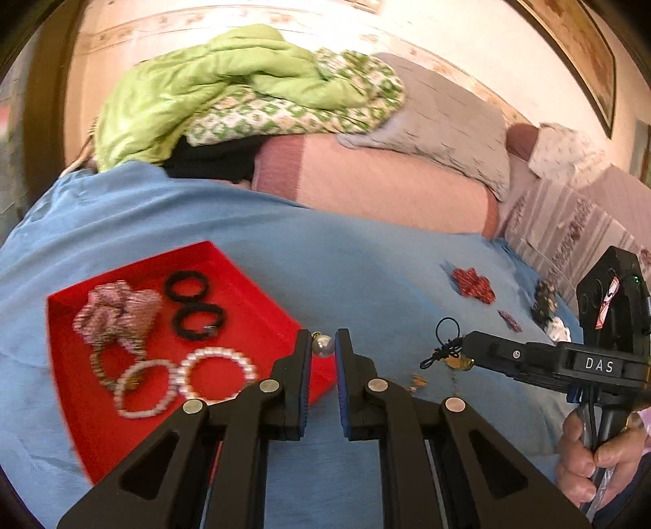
Input: distance from camera to the point at x=264, y=427? Roughly is fine. Tell me briefly.
Output: Maybe 65 mm.
Input: does the camera sit more than 530 mm from the point at x=173, y=228
True or false?
Output: False.
Input: What is the distance between the point at x=396, y=257 and the point at x=208, y=322, measured point to point? Roughly is fine. Tell me briefly.
Output: approx 363 mm
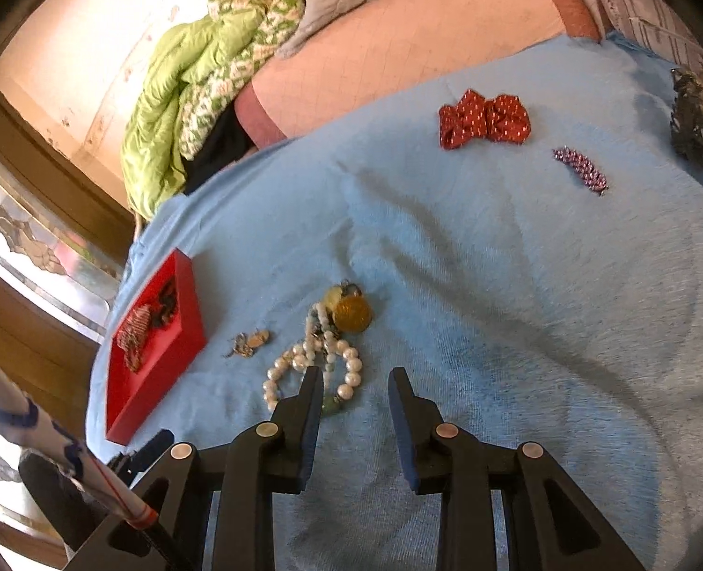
Input: distance from camera to the point at x=408, y=220? Roughly is fine. Tell me briefly.
Output: Maybe 219 mm.
Input: does the camera sit more than 89 mm from the point at x=336, y=315
True or false?
Output: True.
Input: What is the distance between the point at x=324, y=451 and the point at x=218, y=136, measured point to point? Roughly is fine. Tell me briefly.
Output: approx 713 mm
